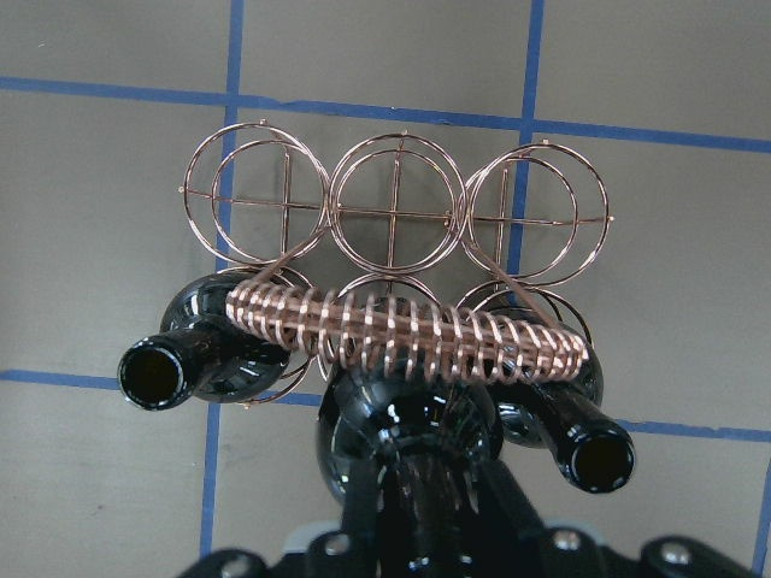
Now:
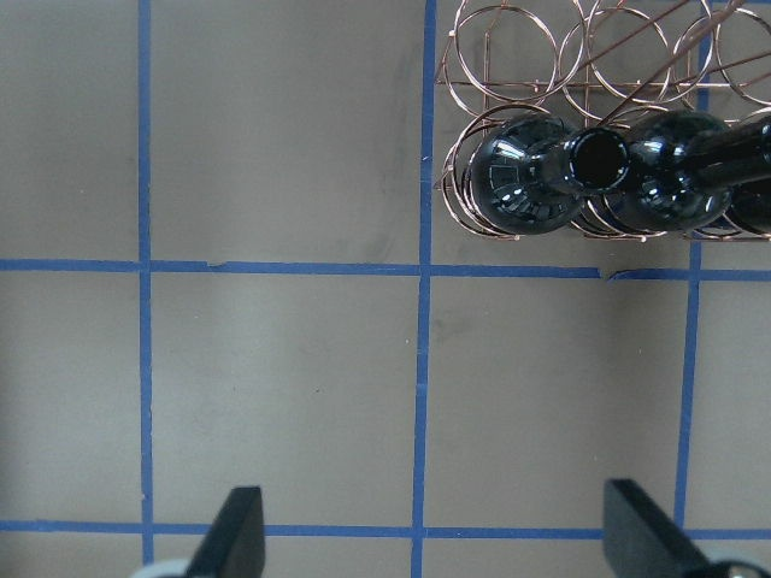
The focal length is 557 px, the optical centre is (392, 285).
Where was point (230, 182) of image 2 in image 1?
[15, 289]
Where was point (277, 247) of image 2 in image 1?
[62, 359]
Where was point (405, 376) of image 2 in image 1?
[191, 499]
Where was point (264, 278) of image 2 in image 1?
[47, 390]
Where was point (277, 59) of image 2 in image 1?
[67, 165]
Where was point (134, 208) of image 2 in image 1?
out of view
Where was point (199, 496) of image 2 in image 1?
out of view
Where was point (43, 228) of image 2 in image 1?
out of view
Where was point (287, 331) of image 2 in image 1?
[70, 445]
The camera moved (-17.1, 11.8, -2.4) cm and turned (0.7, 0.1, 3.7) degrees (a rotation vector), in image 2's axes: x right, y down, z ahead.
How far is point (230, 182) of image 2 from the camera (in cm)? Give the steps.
In image 1: (15, 289)
Lens distortion: small
Corrected for the turn = (15, 289) rotated by (-0.7, -0.1, -3.7) degrees = (15, 320)
Disparity in x = 15 - 230 = -215 px
Pixels from centre = 15 - 392 = -377 px
Depth = (focal length * move right - pixels from centre * move ahead) / disparity = (557 * (-17.1) - (-377) * (-2.4)) / (-215) = (-9524.7 - 904.8) / (-215) = -10429.5 / (-215) = 48.5 cm
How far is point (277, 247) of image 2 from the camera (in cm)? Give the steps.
In image 1: (62, 359)
Lens distortion: small
Corrected for the turn = (62, 359) rotated by (-0.7, -0.1, -3.7) degrees = (66, 387)
Disparity in x = 66 - 277 = -211 px
Pixels from centre = 66 - 392 = -326 px
Depth = (focal length * move right - pixels from centre * move ahead) / disparity = (557 * (-17.1) - (-326) * (-2.4)) / (-211) = (-9524.7 - 782.4) / (-211) = -10307.1 / (-211) = 48.8 cm
